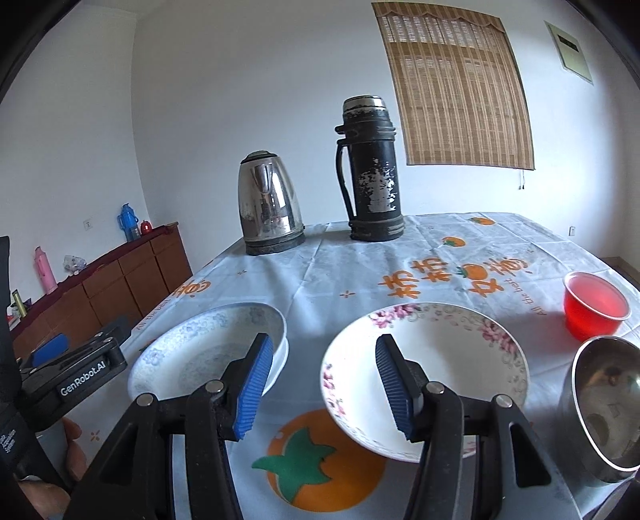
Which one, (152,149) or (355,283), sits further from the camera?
(152,149)

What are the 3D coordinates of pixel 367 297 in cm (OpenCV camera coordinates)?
(6.2, 3.1, 33.4)

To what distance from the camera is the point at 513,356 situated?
0.510 feet

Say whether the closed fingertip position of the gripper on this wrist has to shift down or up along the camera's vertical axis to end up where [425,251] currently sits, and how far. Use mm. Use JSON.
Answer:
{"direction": "up", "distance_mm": 84}

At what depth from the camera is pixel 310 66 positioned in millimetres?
1345

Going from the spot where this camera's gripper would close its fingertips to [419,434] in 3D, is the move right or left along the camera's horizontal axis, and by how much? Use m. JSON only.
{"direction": "right", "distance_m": 0.027}

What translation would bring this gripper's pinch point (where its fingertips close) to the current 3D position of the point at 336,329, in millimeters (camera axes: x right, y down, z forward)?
(15, 27, 152)

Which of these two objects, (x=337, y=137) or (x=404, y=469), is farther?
(x=337, y=137)

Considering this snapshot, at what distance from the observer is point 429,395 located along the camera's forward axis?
2.54 inches

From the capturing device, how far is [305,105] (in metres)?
1.500

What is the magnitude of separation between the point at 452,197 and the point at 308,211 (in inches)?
44.50

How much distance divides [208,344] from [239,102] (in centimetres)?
202.5

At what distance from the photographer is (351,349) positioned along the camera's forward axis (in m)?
0.221

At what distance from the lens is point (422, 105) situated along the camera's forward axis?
4.563 feet

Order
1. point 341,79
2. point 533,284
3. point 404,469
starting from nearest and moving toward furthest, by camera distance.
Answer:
point 404,469
point 533,284
point 341,79

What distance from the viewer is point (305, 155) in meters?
1.673

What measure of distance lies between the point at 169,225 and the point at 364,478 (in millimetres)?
2572

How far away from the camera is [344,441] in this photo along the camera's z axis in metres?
0.152

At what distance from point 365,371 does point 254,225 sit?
46.4 centimetres

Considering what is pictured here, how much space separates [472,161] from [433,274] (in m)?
1.725

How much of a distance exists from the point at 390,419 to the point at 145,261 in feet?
7.334

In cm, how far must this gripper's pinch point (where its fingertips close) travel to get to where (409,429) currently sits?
7.5

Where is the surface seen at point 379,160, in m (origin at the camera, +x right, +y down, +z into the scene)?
(0.119, -0.242, 0.468)

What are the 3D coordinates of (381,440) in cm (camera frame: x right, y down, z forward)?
(4.1, 11.6, 14.1)

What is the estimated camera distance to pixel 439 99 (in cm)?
133.5

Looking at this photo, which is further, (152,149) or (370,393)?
(152,149)

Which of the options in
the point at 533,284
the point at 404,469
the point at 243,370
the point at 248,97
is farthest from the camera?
the point at 248,97
